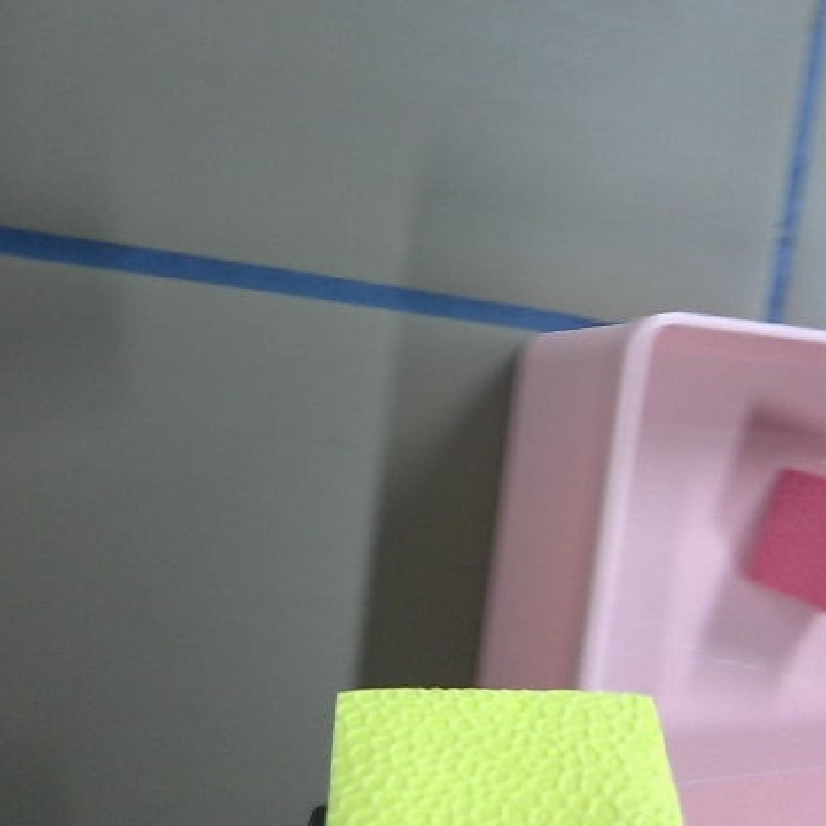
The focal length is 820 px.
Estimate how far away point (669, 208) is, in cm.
39.8
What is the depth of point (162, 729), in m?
0.327
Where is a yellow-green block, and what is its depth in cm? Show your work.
Position in the image: (422, 755)
Endpoints: (334, 756), (665, 756)
Span in the image = 665 − 334 = 331 px
Actual span ≈ 5.9 cm
Depth = focal length × actual span / span in the image = 820 × 5.9 / 331 = 14.6 cm
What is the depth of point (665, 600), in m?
0.383
